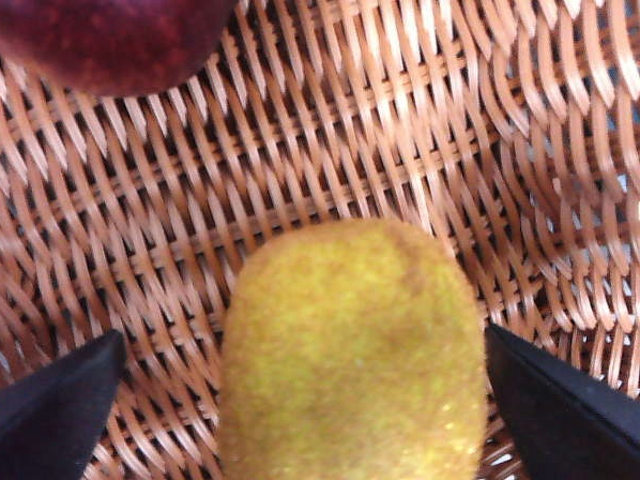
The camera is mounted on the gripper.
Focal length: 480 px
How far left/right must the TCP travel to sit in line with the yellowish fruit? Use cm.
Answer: 0.7 right
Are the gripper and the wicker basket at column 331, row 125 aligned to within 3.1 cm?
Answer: no
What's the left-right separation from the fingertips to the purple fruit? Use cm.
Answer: 3.4 left
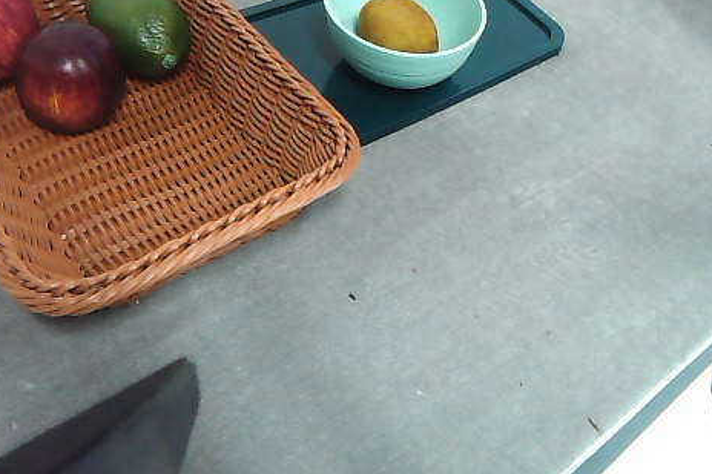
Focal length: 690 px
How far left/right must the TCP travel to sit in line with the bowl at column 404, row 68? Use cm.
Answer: 4.0 left
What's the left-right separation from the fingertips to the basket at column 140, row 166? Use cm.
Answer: 20.1 left
